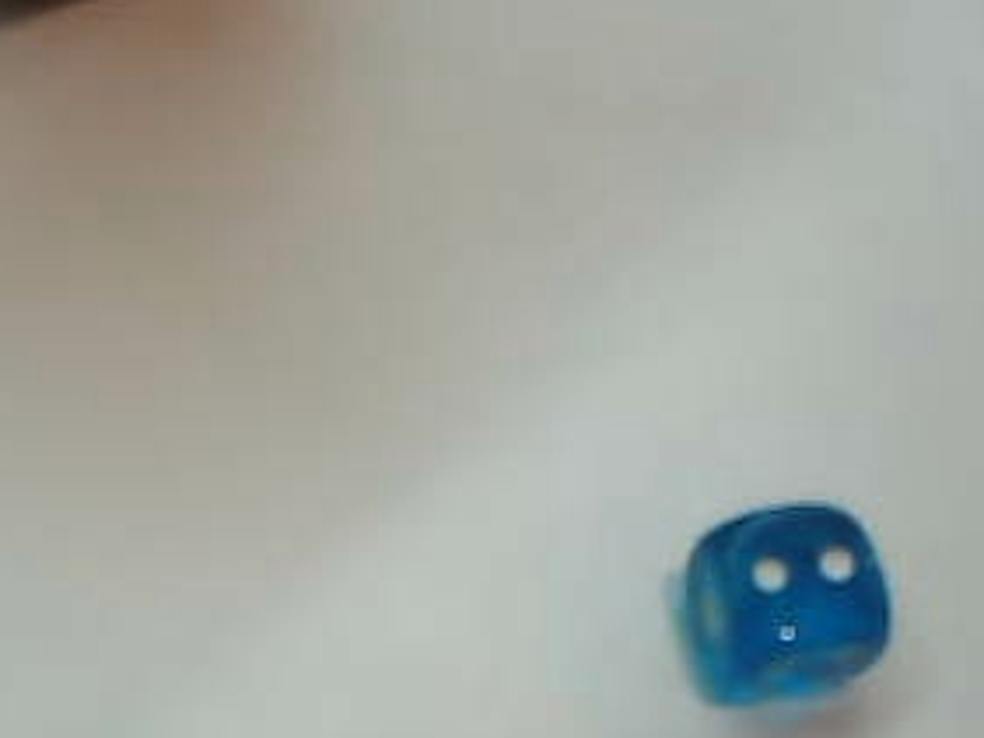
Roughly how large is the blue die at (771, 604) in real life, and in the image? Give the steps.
True size ≈ 1.4 cm
Edge pixels: (685, 619), (885, 585)
Size in the image = √((885 − 685)² + (619 − 585)²) = 203 px
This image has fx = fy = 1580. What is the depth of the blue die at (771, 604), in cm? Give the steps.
Depth = focal length × true size / size in the image = 1580 × 1.4 / 203 = 10.9 cm
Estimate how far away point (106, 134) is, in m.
0.148
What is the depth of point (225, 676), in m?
0.123
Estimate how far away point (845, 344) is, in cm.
13.6
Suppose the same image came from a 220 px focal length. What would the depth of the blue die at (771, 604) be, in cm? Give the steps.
Depth = focal length × true size / size in the image = 220 × 1.4 / 203 = 1.5 cm
